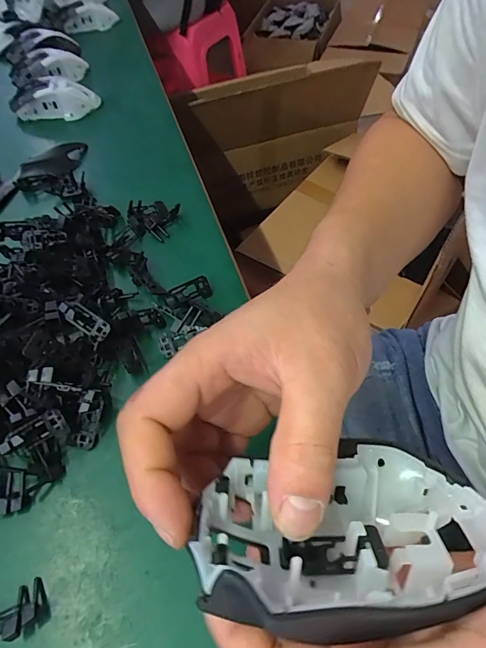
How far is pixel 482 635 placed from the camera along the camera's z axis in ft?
0.381

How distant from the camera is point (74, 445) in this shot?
0.288 m

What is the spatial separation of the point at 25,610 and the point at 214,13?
1521 millimetres

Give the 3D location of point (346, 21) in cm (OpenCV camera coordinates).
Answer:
(42.3, -123.7, 165.1)

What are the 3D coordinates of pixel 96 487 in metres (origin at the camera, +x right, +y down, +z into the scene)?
(-0.099, 0.110, 0.272)

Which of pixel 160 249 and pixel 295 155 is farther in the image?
pixel 295 155

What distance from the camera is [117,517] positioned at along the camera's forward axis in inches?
10.30

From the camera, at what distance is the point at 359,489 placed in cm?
17.9

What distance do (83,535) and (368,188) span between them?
304mm

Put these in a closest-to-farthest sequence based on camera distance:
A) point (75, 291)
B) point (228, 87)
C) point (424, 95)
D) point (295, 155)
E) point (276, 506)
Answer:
point (276, 506) → point (424, 95) → point (75, 291) → point (295, 155) → point (228, 87)

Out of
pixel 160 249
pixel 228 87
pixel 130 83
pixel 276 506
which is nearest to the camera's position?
pixel 276 506

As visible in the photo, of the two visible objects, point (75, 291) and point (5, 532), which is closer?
point (5, 532)

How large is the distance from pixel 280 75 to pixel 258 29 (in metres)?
0.773

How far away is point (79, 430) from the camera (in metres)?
0.291

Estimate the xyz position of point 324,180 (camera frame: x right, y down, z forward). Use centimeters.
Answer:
(18.1, -32.1, 89.9)

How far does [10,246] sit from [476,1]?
39.1 centimetres

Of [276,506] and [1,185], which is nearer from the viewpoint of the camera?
[276,506]

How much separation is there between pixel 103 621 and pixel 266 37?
197.4 cm

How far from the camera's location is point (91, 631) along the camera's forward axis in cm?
22.7

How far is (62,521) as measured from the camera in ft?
0.853

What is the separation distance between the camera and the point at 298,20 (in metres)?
1.696

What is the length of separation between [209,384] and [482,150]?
0.250 metres

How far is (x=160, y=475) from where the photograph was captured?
0.153 m
